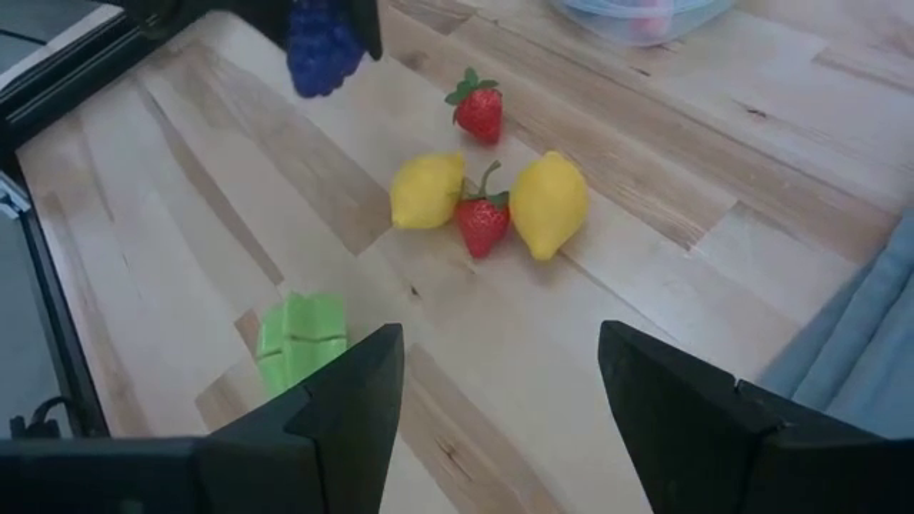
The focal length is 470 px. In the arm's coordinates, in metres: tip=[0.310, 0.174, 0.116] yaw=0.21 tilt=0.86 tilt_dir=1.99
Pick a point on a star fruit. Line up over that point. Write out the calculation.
Star fruit: pixel (302, 339)
Going straight down, the gripper lands at: (546, 422)
Offset right in the image ~ -0.118 m
Offset up in the image ~ 0.040 m
Image right, in the arm's axes = (cos(yaw), sin(yaw)) = (cos(0.21), sin(0.21)) = (0.978, 0.208)
Image up, in the arm's axes = (-sin(yaw), cos(yaw)) = (-0.208, 0.978)
Move = offset right * image right + offset up * image up = -0.118 * (0.978, 0.208) + 0.040 * (-0.208, 0.978) = (-0.124, 0.015) m
New position = tip + move = (0.310, 0.174) + (-0.124, 0.015) = (0.186, 0.189) m
Distance to move = sqrt((-0.124)**2 + 0.015**2) = 0.125 m
Lined up before moving (within 0.02 m)? 0.125 >= 0.02, so no
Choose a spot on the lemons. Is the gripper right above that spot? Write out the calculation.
Lemons: pixel (550, 203)
Going straight down, the gripper lands at: (546, 422)
Offset right in the image ~ 0.013 m
Offset up in the image ~ 0.105 m
Image right, in the arm's axes = (cos(yaw), sin(yaw)) = (cos(0.21), sin(0.21)) = (0.978, 0.208)
Image up, in the arm's axes = (-sin(yaw), cos(yaw)) = (-0.208, 0.978)
Move = offset right * image right + offset up * image up = 0.013 * (0.978, 0.208) + 0.105 * (-0.208, 0.978) = (-0.009, 0.105) m
New position = tip + move = (0.310, 0.174) + (-0.009, 0.105) = (0.301, 0.279) m
Distance to move = sqrt((-0.009)**2 + 0.105**2) = 0.105 m
Lined up (within 0.02 m)? 0.105 >= 0.02, so no
